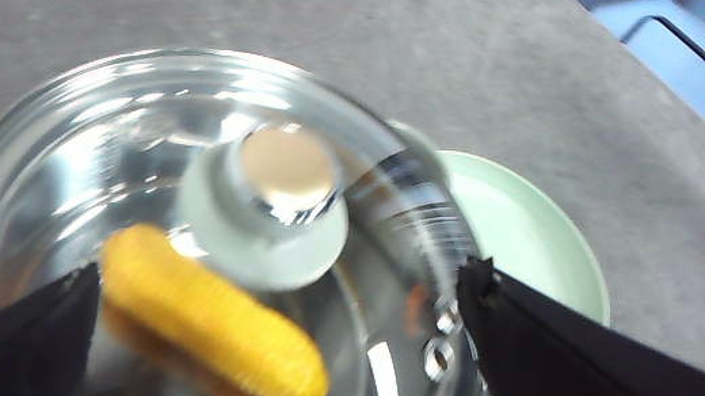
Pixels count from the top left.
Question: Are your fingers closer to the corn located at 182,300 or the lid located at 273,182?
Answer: The lid.

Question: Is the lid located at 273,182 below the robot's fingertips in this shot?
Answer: No.

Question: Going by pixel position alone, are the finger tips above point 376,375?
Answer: Yes.

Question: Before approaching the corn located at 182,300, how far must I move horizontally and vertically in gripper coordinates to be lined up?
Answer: Left 4.6 cm, down 9.1 cm.

